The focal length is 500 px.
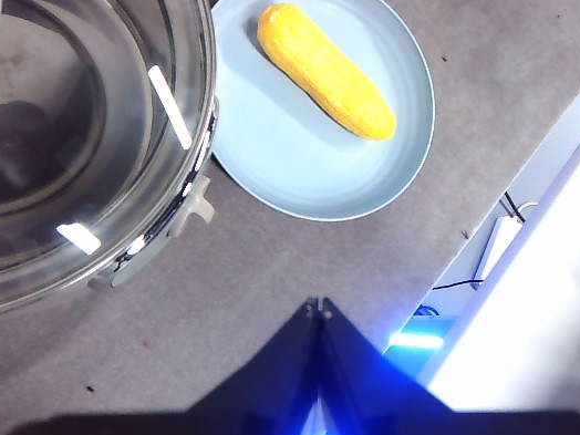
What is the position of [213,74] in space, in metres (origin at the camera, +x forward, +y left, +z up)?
(0.252, 0.038, 0.071)

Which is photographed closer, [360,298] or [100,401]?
[100,401]

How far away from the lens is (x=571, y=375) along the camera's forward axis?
0.467 metres

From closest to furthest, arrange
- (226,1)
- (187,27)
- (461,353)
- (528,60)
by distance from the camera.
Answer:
1. (187,27)
2. (226,1)
3. (461,353)
4. (528,60)

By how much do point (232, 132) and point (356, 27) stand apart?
0.142 meters

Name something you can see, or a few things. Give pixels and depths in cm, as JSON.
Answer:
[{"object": "lid", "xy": [66, 113], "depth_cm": 33.2}, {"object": "corn", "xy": [325, 68], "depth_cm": 38.3}]

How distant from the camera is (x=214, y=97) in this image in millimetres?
256

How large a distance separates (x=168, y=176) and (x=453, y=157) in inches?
11.19

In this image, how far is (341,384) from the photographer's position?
88mm

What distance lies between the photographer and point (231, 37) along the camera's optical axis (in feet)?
1.263

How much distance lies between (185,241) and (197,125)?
0.134 m

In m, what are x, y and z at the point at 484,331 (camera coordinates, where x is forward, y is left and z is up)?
(0.452, -0.177, -0.104)

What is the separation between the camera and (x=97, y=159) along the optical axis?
11.99 inches

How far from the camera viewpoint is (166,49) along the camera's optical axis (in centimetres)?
26.9

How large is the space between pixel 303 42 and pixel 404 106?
10.4cm

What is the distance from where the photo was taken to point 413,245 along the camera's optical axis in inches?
16.58

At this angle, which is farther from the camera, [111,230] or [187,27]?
[187,27]

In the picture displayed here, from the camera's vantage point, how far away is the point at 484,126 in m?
0.454
